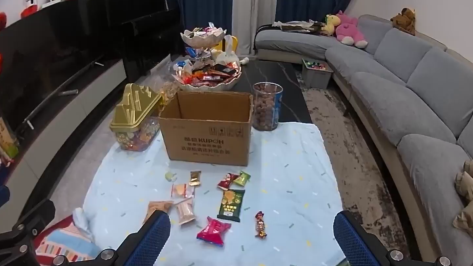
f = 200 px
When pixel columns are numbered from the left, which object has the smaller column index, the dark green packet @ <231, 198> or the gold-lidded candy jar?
the gold-lidded candy jar
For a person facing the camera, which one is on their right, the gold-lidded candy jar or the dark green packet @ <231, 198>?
the gold-lidded candy jar
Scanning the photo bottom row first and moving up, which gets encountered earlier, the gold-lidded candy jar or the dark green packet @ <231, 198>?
the dark green packet
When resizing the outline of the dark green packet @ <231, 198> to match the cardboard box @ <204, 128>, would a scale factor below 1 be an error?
yes
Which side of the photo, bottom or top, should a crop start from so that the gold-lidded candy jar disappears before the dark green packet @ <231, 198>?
top
